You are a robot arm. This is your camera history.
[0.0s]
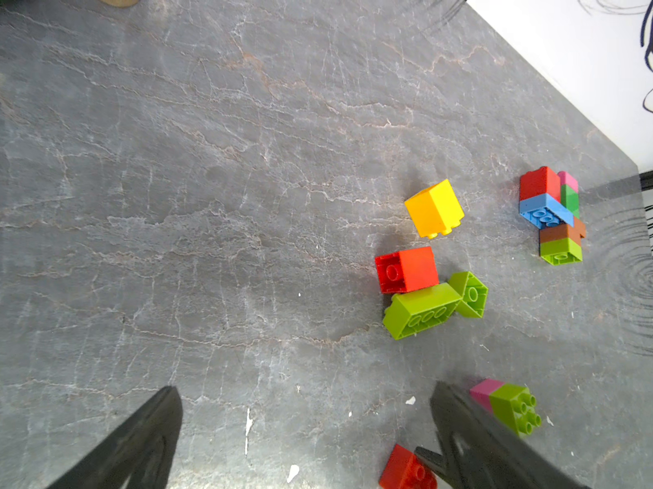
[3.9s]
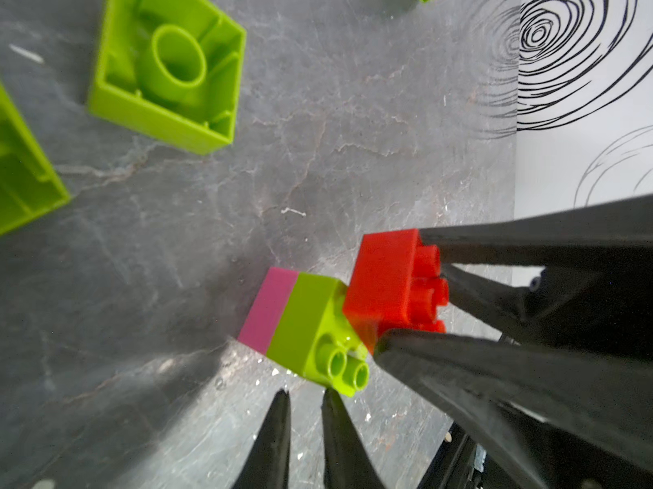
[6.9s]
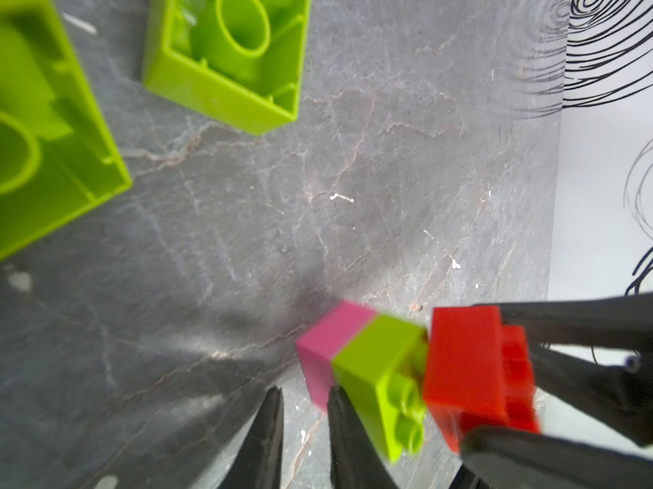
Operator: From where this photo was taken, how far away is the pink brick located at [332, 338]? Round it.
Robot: Approximately 4 inches.
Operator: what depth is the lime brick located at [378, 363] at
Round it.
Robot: Its depth is about 3 inches.
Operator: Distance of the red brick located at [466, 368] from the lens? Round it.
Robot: 3 inches, roughly.
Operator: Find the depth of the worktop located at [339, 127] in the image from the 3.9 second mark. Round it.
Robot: 6 inches, roughly.
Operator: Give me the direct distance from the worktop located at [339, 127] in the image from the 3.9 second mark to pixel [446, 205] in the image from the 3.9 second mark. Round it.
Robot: Looks like 7 inches.
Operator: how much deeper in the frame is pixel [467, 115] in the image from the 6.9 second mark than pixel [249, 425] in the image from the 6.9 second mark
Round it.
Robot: My estimate is 4 inches.
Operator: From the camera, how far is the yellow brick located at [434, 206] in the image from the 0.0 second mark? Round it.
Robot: It's about 10 inches away.
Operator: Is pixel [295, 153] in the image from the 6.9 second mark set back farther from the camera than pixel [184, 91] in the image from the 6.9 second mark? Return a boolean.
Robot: True
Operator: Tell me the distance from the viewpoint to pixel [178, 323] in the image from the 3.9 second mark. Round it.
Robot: 4 inches from the camera.
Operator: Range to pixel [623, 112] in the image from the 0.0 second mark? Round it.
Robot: I'd say 22 inches.
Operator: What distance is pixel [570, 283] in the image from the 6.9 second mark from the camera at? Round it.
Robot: It's roughly 21 inches from the lens.
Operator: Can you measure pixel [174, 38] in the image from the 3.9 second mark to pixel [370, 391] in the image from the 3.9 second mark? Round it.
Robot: About 8 inches.
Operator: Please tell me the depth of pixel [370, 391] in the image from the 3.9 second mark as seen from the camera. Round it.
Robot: Depth: 7 inches.
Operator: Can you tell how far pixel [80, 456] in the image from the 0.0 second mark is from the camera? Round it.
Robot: Close to 5 inches.
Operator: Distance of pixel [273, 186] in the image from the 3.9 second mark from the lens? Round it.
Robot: Approximately 5 inches.
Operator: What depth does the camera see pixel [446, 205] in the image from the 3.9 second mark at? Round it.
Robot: That's 11 inches.
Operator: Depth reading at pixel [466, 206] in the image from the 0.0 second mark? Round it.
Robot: Around 13 inches.
